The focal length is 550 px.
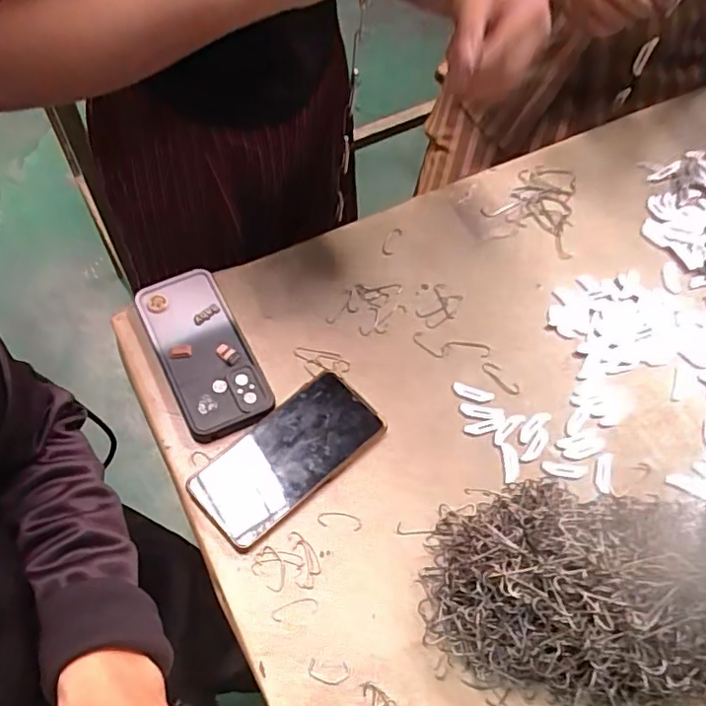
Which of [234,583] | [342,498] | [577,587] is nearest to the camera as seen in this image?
[577,587]

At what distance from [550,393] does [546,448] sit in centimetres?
5.5

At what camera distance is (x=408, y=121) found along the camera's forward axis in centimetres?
144.9

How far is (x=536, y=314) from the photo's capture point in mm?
573

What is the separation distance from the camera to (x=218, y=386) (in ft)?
1.572

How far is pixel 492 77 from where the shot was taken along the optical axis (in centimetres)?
47.1

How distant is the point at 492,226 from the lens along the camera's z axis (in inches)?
24.90

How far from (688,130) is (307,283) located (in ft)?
1.581

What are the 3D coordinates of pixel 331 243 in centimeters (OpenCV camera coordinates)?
(-2.7, -10.7, 59.8)

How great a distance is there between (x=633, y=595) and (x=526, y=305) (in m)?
0.305

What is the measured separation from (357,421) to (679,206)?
444mm

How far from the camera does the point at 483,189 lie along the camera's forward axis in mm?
647

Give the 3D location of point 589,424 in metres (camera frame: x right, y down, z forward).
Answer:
(0.205, 0.068, 0.510)

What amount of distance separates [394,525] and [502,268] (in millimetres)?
291

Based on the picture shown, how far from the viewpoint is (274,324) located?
21.11 inches

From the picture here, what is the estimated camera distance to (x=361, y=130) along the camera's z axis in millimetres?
1437

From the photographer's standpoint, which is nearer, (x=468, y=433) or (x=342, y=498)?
(x=342, y=498)

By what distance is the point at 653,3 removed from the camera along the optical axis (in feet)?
2.136

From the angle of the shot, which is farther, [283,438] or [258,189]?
[258,189]

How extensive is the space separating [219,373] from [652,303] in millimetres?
426

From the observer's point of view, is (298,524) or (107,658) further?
(298,524)

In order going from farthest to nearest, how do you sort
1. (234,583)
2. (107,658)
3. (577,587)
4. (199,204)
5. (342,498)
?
(199,204) > (342,498) > (234,583) > (577,587) > (107,658)

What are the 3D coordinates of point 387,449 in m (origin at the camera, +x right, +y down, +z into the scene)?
(0.028, 0.087, 0.480)
